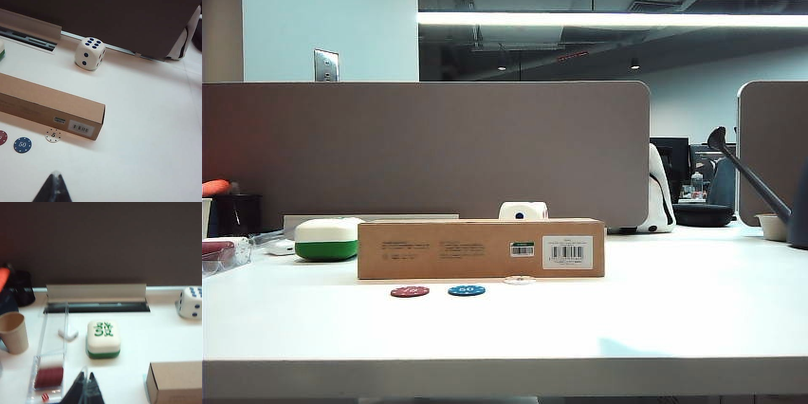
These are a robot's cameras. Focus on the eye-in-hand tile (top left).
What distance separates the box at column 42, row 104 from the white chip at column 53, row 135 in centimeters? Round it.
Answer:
Close to 8 cm.
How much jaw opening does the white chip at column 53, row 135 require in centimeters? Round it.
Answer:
4 cm wide.
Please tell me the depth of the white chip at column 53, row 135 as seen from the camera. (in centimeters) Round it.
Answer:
Estimated at 46 cm.
